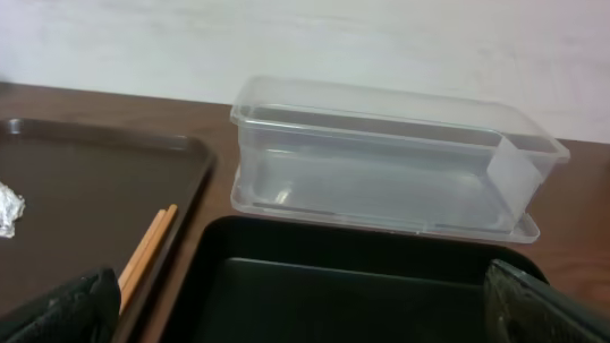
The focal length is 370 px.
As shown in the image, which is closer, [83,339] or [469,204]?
[83,339]

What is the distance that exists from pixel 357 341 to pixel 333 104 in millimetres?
399

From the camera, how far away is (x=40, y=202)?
34.8cm

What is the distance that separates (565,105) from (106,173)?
689 millimetres

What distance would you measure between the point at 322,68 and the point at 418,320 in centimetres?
41.2

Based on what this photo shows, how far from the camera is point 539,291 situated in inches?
3.03

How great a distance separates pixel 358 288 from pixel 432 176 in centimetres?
20.3

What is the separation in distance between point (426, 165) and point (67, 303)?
1.371 ft

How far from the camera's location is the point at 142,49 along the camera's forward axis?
57.0cm

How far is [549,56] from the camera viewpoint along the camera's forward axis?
566 millimetres

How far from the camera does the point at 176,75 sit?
593 mm

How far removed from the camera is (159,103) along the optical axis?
1.917 feet

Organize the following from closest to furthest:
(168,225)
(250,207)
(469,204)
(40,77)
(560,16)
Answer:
(168,225)
(250,207)
(469,204)
(560,16)
(40,77)

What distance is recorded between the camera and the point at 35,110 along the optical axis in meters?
0.520

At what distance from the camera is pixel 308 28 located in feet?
1.804

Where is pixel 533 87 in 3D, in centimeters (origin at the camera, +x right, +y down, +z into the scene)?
(36.6, -13.5, 59.4)

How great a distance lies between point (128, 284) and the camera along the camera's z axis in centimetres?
27.2

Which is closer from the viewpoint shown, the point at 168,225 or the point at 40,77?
the point at 168,225

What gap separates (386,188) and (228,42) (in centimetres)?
33.4

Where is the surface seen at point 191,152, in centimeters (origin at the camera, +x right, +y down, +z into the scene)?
(-14.3, -2.5, 45.7)

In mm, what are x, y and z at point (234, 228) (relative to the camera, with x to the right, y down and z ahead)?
(-59, 47, 305)

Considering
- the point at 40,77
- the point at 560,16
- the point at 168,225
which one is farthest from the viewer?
the point at 40,77

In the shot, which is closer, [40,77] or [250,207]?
[250,207]
